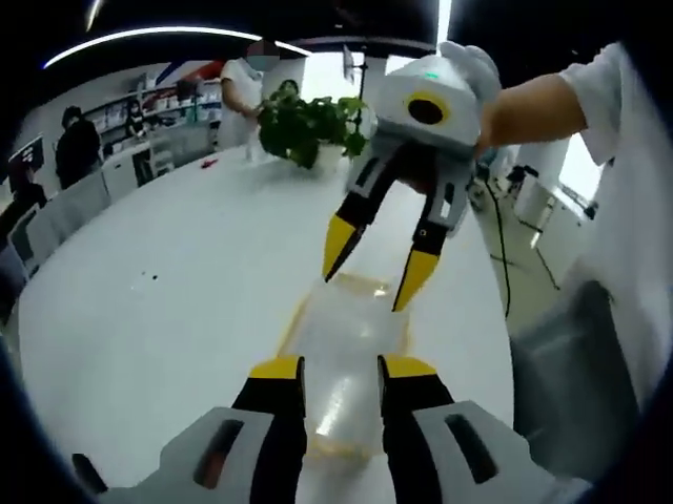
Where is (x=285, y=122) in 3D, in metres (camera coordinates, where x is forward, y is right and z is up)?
(0.544, -0.161, 0.373)

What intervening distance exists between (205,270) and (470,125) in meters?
0.39

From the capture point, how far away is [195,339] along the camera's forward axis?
0.22 meters

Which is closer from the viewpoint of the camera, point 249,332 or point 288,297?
point 249,332

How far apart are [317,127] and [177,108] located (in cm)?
434.7

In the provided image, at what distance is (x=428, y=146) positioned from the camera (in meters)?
0.15

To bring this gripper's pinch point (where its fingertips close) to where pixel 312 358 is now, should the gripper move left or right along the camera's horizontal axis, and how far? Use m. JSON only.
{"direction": "left", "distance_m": 0.031}

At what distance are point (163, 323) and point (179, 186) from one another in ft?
1.90

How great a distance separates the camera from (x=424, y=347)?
259mm

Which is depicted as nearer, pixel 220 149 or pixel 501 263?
pixel 220 149

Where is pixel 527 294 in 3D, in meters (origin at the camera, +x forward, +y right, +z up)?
(1.559, 1.772, -0.396)

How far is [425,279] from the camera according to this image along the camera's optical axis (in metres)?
0.15

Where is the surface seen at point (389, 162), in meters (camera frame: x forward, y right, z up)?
(0.162, 0.037, 0.071)

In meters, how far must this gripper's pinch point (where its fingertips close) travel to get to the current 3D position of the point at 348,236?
0.08

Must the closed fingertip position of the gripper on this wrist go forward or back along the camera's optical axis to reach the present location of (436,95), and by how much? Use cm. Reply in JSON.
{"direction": "back", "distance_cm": 2.5}

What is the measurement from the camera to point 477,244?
1.572 ft

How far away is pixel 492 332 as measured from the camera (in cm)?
27.9

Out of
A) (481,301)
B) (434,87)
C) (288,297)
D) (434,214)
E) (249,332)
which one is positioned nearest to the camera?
(434,87)

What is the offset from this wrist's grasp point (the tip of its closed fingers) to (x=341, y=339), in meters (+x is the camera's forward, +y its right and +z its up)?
(0.136, 0.002, -0.056)

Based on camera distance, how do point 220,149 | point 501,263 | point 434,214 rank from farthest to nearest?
point 501,263, point 220,149, point 434,214

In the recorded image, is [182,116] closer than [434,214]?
No

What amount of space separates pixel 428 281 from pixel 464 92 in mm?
312

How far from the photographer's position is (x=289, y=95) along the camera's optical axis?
0.58 meters

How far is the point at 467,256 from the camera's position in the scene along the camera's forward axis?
16.98 inches

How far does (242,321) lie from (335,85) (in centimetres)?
545.5

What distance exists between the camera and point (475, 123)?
105mm

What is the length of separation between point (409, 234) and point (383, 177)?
325 millimetres
